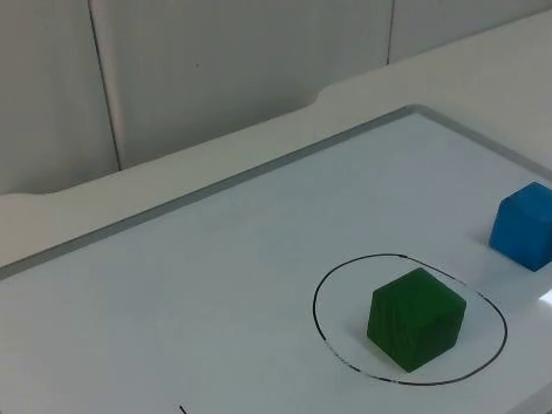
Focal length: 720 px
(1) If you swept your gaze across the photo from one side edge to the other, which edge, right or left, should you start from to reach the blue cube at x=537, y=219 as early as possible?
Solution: right
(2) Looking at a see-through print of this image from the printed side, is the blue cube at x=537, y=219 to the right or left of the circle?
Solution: right
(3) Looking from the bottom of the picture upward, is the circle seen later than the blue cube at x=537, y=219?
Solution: no
